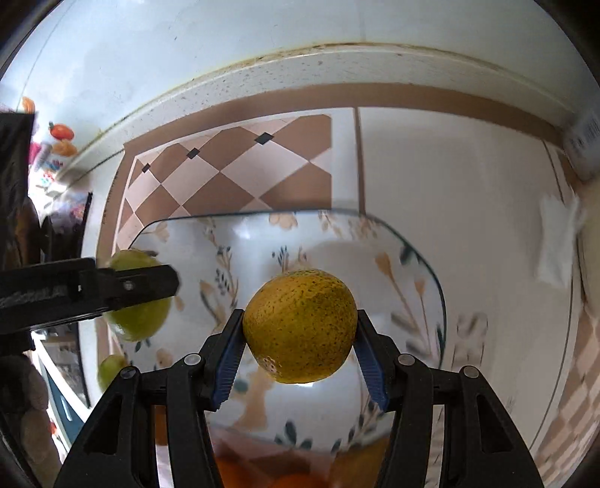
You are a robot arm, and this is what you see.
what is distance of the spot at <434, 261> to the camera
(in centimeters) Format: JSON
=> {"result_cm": 14.2}
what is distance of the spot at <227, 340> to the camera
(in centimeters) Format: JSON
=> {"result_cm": 8.4}
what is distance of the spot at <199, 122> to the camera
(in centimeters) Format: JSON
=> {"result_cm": 21.6}
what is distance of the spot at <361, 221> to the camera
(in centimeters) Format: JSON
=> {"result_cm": 13.2}
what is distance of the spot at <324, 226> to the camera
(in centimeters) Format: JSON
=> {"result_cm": 14.1}
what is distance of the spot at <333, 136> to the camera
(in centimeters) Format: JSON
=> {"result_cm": 17.4}
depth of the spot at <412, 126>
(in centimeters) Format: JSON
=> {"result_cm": 15.8}
